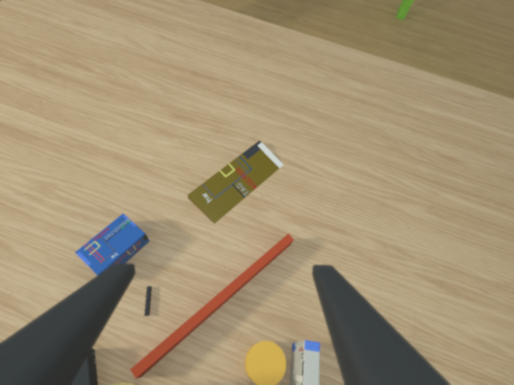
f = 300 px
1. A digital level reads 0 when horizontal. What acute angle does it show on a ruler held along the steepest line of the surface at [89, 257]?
around 0 degrees
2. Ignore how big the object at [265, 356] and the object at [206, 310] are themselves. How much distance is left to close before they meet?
around 0.057 m
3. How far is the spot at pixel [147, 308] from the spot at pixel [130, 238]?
around 0.084 m
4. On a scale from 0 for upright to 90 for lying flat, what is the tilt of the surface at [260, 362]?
around 90 degrees
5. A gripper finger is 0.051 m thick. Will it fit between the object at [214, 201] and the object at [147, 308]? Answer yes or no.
yes
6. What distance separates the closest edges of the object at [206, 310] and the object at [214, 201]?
around 0.080 m
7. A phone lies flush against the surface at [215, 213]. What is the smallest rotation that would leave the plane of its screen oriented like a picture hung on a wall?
around 80 degrees
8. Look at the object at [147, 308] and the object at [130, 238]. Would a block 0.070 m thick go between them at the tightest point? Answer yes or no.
no
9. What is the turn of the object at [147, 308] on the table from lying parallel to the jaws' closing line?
around 85 degrees
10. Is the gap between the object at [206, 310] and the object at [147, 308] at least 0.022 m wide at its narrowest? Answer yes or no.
yes
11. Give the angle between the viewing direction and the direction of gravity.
around 30 degrees
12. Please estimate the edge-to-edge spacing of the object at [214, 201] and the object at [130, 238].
around 0.077 m
